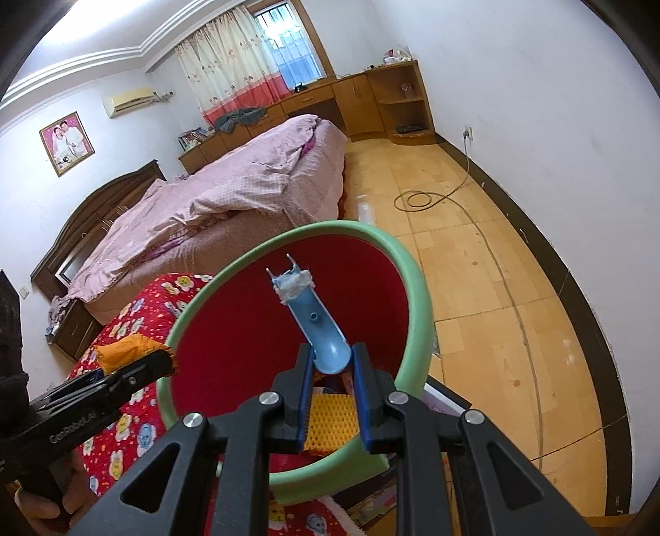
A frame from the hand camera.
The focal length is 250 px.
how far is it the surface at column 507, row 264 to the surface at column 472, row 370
about 0.466 m

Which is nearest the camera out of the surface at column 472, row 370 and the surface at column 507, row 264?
the surface at column 472, row 370

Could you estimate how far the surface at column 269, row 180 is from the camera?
about 0.721 m

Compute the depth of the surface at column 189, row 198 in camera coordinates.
about 1.164 m

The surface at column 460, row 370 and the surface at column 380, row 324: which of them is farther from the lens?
the surface at column 460, row 370

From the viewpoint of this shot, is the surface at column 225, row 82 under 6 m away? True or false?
true

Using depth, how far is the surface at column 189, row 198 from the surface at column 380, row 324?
about 1.310 m

